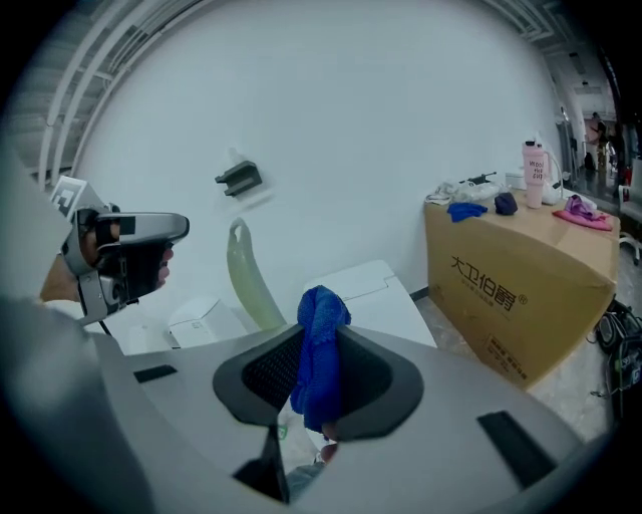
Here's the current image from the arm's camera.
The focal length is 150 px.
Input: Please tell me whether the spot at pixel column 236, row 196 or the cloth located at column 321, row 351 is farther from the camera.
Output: the spot at pixel column 236, row 196
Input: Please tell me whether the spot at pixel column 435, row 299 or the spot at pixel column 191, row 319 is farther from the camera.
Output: the spot at pixel column 435, row 299
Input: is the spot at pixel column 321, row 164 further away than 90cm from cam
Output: no
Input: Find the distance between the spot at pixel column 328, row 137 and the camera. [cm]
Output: around 54.7cm
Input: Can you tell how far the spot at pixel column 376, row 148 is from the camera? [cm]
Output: around 56.8cm
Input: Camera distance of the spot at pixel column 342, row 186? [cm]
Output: around 63.5cm
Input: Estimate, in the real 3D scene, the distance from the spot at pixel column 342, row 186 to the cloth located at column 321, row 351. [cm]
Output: around 66.3cm
